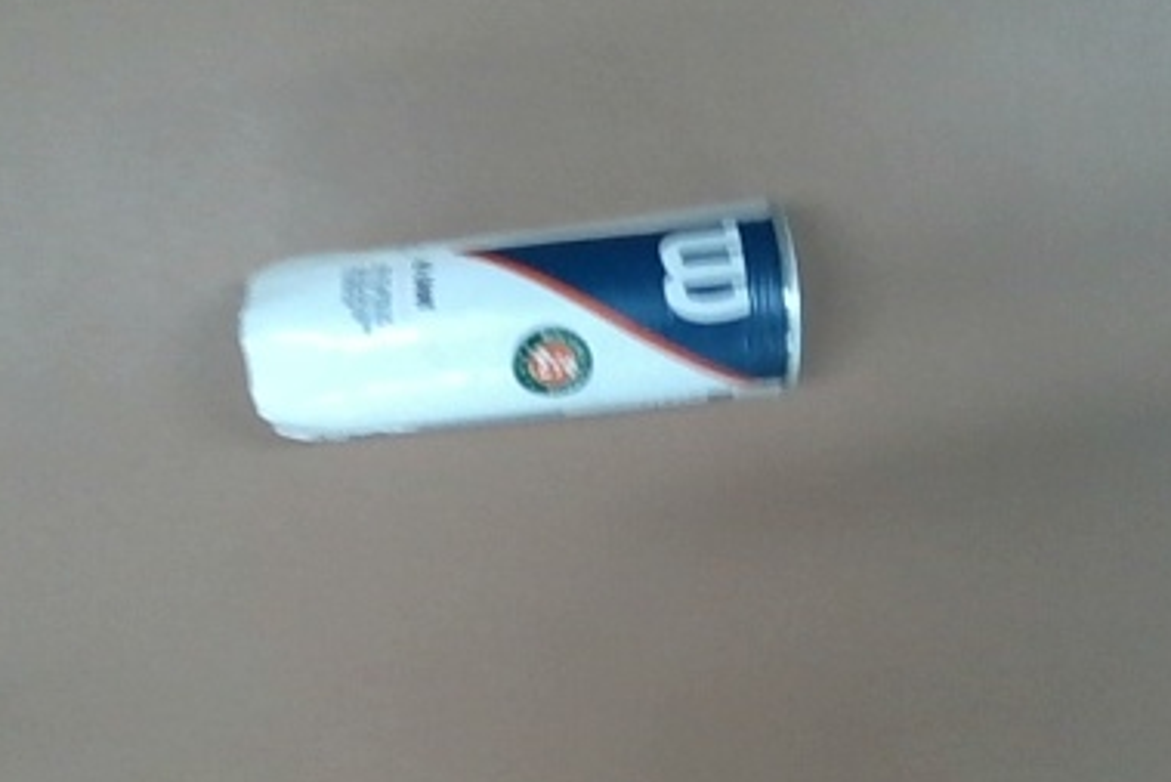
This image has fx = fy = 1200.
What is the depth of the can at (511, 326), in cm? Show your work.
Real size ≈ 20.7 cm
Endpoints: (244, 359), (796, 293)
Apparent size = √((796 - 244)² + (359 - 293)²) = 556 px
Depth = focal length × real size / apparent size = 1200 × 20.7 / 556 = 44.7 cm
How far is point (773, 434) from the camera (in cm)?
52.5
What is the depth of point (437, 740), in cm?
56.1
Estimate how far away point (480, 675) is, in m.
0.55
